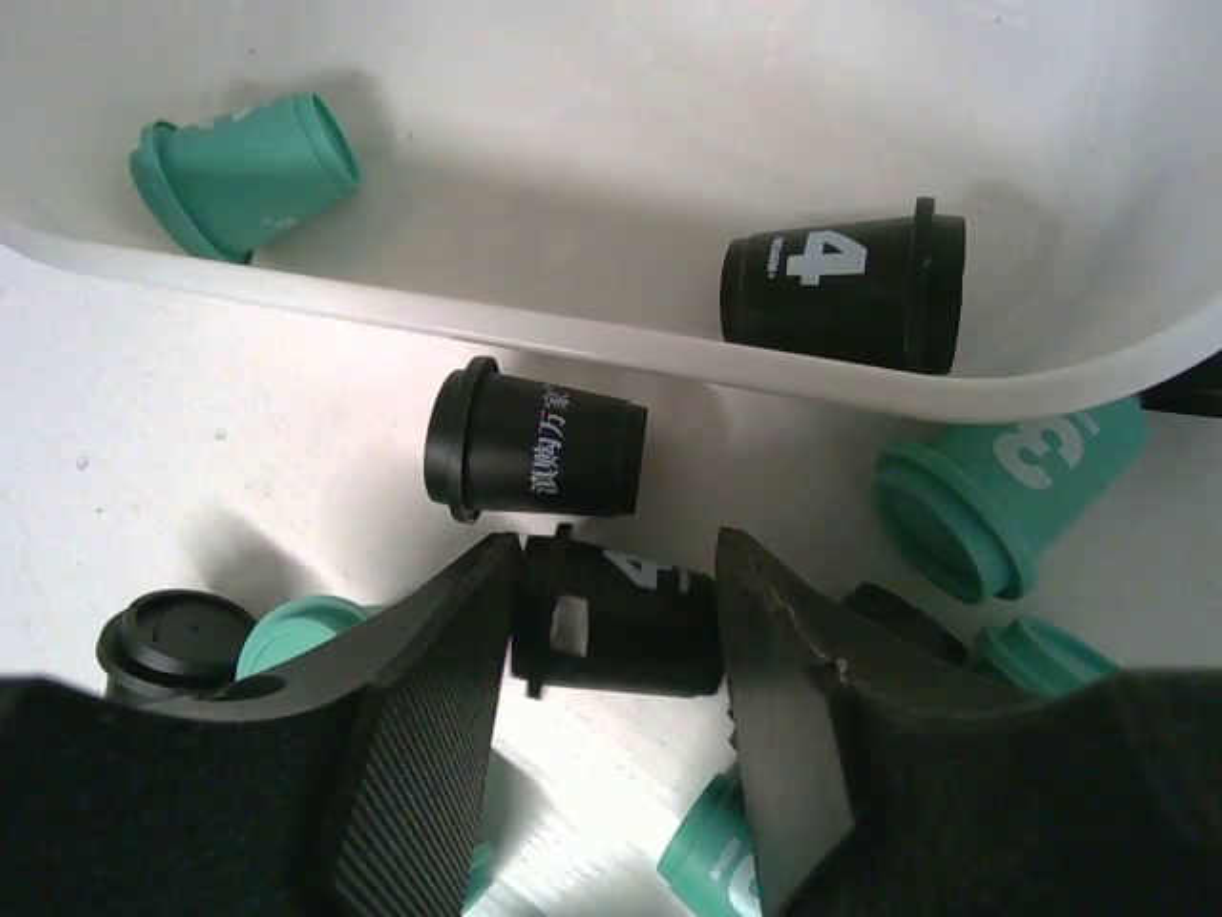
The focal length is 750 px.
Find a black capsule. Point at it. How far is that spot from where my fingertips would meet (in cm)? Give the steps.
Where the fingertips would meet: pixel (587, 554), depth ≈ 14.9 cm
Black capsule: pixel (621, 621), depth ≈ 13.6 cm
Forward = object depth − fingertip depth = 13.6 − 14.9 = -1.3 cm
Right of the fingertips ≈ 0.7 cm
Down from the fingertips ≈ 1.1 cm
Straight-line distance = √(forward² + right² + down²) = √((-1.3)² + 0.7² + 1.1²) = 1.8 cm
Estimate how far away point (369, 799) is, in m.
0.065
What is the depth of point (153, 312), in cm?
20.9
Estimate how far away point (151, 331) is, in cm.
20.9
